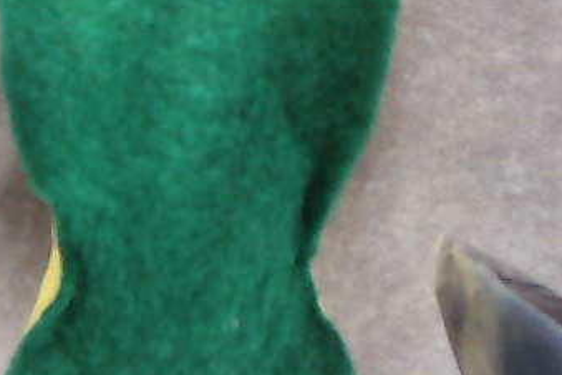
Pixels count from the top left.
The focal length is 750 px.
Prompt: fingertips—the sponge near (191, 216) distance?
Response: 15 mm in a straight line.

